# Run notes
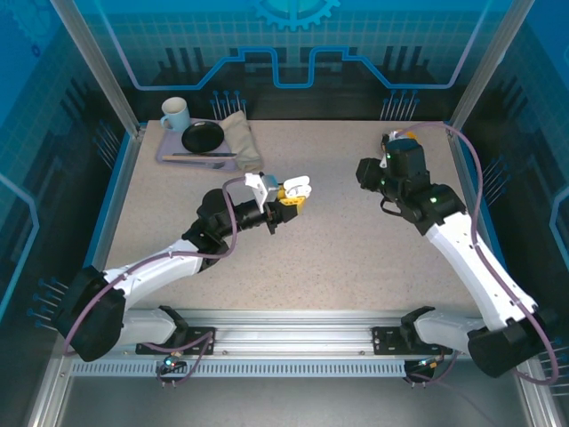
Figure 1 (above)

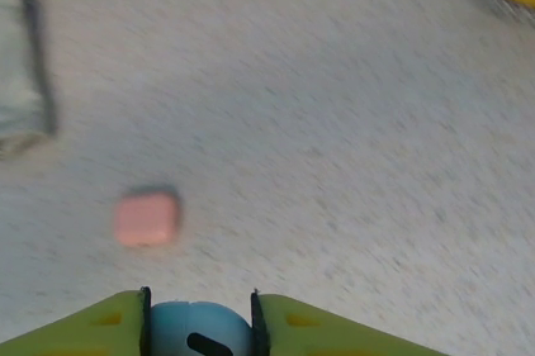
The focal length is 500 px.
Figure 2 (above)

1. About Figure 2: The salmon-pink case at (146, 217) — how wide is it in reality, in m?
0.057
